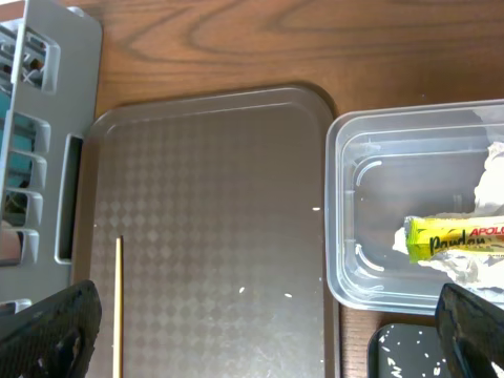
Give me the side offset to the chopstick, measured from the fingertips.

The left/right displacement of the chopstick relative to the tool tip is 16.4 cm to the left.

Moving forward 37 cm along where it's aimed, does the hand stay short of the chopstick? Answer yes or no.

no

